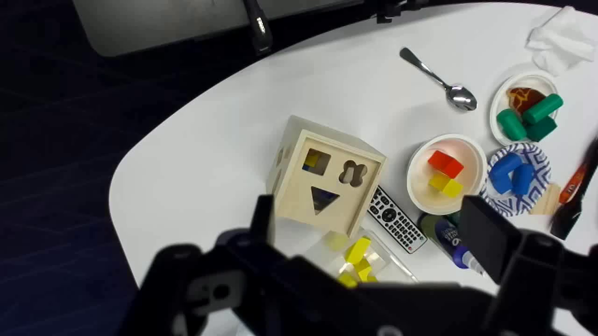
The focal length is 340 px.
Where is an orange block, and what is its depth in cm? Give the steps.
Pixel: (445, 164)
Opposite edges: (431, 155), (459, 172)
Size in pixels = √((459 − 431)² + (172 − 155)²) = 33 px
True size ≈ 6.0 cm
Depth = focal length × true size ÷ size in pixels = 340 × 6.0 ÷ 33 = 61.8 cm
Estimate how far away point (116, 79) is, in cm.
123.8
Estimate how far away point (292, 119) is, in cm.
58.0
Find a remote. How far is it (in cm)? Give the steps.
Pixel: (385, 210)
Opposite edges: (385, 229), (403, 212)
Size in pixels = √((403 − 385)² + (229 − 212)²) = 25 px
True size ≈ 4.9 cm
Depth = focal length × true size ÷ size in pixels = 340 × 4.9 ÷ 25 = 66.6 cm
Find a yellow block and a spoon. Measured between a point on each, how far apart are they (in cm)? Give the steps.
Yellow block: pixel (356, 251), depth ≈ 66.7 cm
Spoon: pixel (459, 96), depth ≈ 62.3 cm
Gap across the image ≈ 34.4 cm
Depth gap = 66.7 − 62.3 = 4.4 cm
Distance = √(gap across the image² + depth gap²) = √(34.4² + 4.4²) = 34.7 cm
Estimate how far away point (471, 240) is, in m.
0.149
